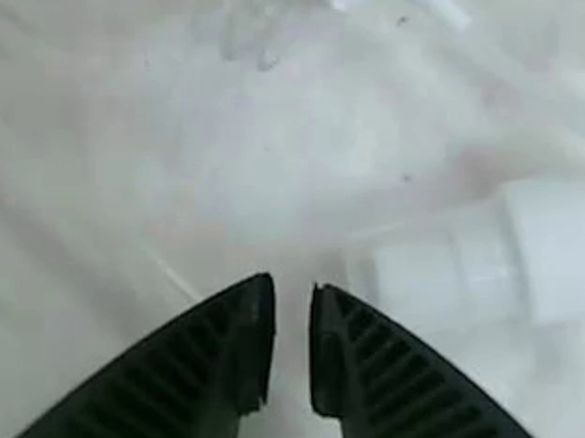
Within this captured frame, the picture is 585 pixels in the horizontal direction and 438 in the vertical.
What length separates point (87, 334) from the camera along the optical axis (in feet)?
0.534

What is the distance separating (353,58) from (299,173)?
0.083 feet

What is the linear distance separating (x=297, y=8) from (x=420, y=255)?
55mm

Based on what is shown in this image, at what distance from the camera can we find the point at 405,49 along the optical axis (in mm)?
167

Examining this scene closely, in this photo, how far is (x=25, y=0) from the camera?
0.555 feet

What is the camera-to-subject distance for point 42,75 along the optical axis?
0.551 feet

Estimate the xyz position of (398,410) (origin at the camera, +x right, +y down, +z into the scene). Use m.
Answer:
(0.013, 0.024, 0.106)

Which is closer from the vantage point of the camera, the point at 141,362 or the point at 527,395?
the point at 141,362

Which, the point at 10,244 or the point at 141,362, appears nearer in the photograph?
the point at 141,362

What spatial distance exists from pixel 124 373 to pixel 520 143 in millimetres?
88

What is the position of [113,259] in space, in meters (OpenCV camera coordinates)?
(-0.035, 0.008, 0.166)

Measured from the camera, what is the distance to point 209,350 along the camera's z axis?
12.0 cm

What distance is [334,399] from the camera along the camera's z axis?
12.7cm

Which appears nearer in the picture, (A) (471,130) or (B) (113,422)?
(B) (113,422)

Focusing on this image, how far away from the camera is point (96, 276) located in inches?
6.40

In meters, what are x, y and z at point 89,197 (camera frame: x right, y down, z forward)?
(-0.040, -0.004, 0.167)

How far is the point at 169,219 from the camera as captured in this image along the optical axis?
0.169m

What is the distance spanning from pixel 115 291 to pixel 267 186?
1.40 inches

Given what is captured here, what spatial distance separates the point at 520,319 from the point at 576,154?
33mm

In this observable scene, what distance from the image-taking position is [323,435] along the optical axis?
166 millimetres
